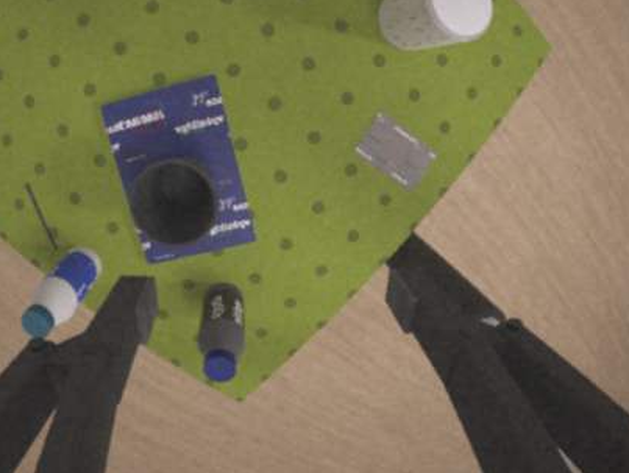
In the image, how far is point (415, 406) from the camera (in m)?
1.747

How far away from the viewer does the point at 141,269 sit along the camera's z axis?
42.7cm

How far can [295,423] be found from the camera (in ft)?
5.423

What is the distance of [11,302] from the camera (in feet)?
4.043

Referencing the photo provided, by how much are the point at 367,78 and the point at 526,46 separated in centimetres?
22.3

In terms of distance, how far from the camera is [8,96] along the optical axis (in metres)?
0.327

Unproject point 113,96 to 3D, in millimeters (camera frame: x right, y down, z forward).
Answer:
(-203, -141, 354)

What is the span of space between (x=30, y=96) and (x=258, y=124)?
0.255 m

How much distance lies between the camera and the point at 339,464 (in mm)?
1821

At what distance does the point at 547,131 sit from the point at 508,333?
1.599m

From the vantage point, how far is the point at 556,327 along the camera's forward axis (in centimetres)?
176.7

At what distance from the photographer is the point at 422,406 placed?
1757mm

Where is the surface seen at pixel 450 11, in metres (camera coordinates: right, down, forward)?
(0.113, -0.171, 0.270)

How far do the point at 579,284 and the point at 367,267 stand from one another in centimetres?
177.1
